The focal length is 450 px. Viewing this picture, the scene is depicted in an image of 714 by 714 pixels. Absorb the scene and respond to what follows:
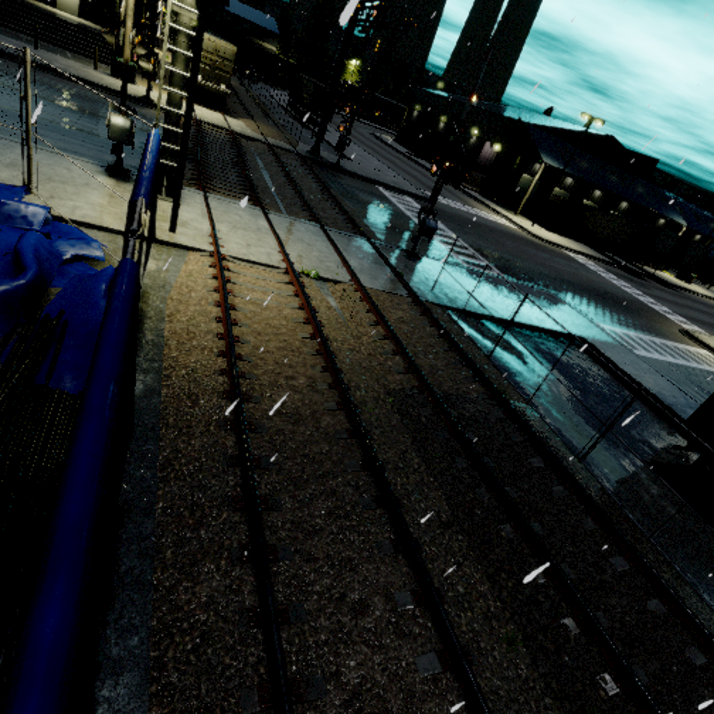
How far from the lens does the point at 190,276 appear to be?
11.1 m

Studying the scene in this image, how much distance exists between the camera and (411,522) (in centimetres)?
663

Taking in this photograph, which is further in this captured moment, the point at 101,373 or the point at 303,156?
the point at 303,156

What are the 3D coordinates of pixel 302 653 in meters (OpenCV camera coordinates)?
(-0.57, 3.10, 4.52)

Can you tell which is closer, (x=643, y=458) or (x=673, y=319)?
(x=643, y=458)

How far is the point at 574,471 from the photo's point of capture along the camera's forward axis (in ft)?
31.5

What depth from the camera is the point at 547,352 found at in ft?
56.0

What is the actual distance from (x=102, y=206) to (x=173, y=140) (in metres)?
3.12

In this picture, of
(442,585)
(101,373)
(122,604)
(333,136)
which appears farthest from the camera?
(333,136)

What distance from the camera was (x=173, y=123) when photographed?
13724 mm

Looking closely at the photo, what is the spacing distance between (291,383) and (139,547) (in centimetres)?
411

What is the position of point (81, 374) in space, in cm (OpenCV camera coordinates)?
(-418, 29, 687)

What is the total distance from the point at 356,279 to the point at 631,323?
19.1 metres

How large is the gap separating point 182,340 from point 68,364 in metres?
2.05

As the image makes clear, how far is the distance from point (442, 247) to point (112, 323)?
23.2 meters

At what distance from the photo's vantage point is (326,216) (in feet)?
68.0

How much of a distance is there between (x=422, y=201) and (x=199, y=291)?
2825 centimetres

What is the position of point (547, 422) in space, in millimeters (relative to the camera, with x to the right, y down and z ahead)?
(4721, 1658, 11160)

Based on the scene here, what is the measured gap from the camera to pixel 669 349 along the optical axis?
23.9m

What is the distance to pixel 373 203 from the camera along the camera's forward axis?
27.9 meters

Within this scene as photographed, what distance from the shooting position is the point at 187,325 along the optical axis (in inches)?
360

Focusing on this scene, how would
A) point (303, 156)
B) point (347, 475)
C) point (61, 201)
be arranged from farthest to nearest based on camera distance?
point (303, 156) → point (61, 201) → point (347, 475)

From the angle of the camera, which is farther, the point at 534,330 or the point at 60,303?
the point at 534,330
